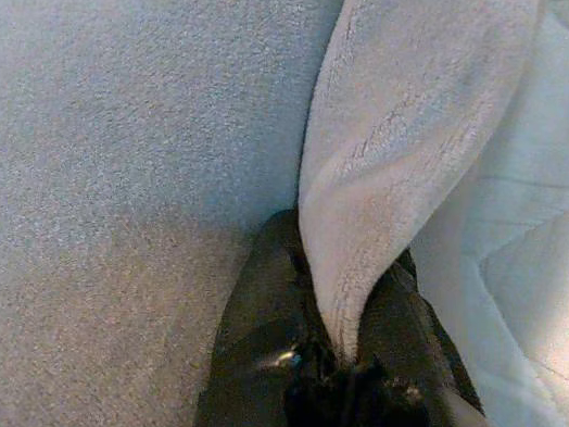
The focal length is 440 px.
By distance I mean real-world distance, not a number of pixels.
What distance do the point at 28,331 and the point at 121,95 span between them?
4.6 cm

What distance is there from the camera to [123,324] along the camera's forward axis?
7.7cm

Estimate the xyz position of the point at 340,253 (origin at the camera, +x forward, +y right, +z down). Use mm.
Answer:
(67, 8, 6)

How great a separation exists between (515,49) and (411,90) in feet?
0.059

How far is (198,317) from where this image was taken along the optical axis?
3.20 inches

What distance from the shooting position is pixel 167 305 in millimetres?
80

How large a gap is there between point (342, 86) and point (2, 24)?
0.231 ft

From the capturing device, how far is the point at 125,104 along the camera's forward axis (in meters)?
0.084

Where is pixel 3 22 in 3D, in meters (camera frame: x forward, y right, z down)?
(0.089, -0.058, -0.039)

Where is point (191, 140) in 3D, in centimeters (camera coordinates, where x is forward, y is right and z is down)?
(8.4, -1.8, -1.4)

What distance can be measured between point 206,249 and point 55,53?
0.050 meters

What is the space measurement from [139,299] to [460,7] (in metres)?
0.075

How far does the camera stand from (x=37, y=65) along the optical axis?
0.288ft

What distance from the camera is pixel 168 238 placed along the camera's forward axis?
0.269ft

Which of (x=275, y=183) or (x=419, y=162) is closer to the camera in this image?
(x=419, y=162)

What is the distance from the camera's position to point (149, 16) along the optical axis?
0.280 ft

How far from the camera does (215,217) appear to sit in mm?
86

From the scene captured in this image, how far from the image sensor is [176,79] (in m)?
0.085

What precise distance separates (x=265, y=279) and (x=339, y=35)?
1.97 inches
